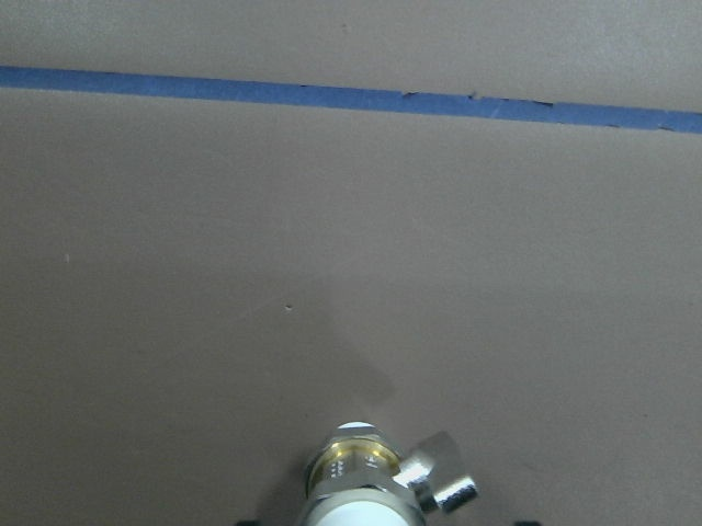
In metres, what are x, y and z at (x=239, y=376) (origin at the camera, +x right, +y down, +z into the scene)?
(-0.049, 0.049, 0.225)

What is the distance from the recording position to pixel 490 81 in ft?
0.766

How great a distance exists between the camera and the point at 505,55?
234mm

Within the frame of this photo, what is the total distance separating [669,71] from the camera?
234 millimetres

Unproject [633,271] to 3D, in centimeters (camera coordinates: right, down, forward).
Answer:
(12.7, 0.2, 22.9)

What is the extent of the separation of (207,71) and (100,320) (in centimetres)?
12.2

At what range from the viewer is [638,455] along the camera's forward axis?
0.736 feet

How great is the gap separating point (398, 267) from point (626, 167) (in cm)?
11.4

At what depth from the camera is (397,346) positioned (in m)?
0.226

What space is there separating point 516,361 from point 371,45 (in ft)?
0.516

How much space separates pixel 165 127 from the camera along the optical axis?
0.232m

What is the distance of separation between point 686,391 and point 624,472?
0.045m

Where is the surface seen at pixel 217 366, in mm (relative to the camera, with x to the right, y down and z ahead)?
(-59, 44, 225)

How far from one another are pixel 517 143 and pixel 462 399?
118mm

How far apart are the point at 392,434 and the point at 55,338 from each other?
15.5cm

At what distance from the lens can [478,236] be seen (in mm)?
229

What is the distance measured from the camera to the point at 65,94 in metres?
0.232

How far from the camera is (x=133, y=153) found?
0.231 m
